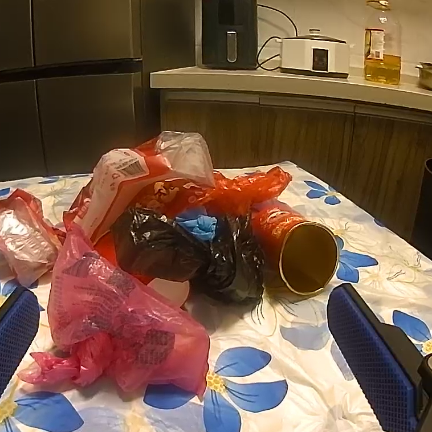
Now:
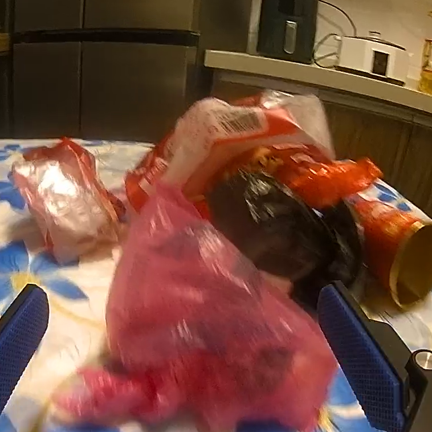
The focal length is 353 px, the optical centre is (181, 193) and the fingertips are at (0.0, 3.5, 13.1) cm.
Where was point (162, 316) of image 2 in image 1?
[73, 314]
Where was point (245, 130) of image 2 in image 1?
[136, 174]
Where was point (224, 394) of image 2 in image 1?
[128, 365]
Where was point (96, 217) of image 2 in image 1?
[45, 249]
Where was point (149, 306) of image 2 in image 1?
[66, 308]
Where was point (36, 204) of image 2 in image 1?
[0, 245]
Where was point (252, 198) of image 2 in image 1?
[135, 228]
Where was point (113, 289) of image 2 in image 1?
[49, 300]
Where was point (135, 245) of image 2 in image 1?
[57, 270]
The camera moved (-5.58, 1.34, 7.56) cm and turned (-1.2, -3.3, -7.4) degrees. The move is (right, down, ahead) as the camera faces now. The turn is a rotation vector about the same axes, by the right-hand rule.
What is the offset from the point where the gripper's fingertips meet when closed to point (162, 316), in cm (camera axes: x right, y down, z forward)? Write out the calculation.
Match in image 1: (73, 314)
Lens distortion: too large to triangulate
Depth: about 13.3 cm
Right of the camera: about -0.7 cm
Down from the camera: about 4.8 cm
From the fingertips = (right, down, depth) - fingertips = (-0.7, 4.8, 13.3) - (0.0, 3.5, 13.1) = (-0.7, 1.3, 0.2) cm
Would closing now pinch that exact spot? maybe
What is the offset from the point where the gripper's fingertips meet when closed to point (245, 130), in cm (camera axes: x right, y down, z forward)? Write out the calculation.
Match in image 1: (136, 174)
Lens distortion: small
With the camera's turn undone = (136, 174) rotated by (1.2, 3.3, 7.4) degrees = (160, 162)
Parallax in x = 160 - 245 = -85 px
Pixels from centre = 160 - 181 = -21 px
Depth = (focal length * move right - pixels from centre * move ahead) / parallax = (353 * (-5.58) - (-21) * 7.56) / (-85) = (-1969.74 - (-158.76)) / (-85) = -1810.98 / (-85) = 21.3 cm
Right of the camera: about 4.0 cm
Down from the camera: about -3.9 cm
From the fingertips = (right, down, depth) - fingertips = (4.0, -3.9, 21.3) - (0.0, 3.5, 13.1) = (4.0, -7.4, 8.2) cm
Would closing now pinch that exact spot? no
